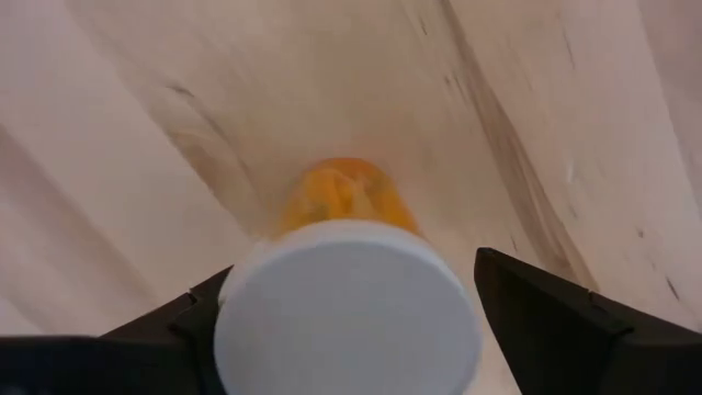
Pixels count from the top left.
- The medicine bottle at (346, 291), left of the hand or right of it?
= left
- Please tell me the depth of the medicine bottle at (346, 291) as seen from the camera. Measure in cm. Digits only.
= 6.3
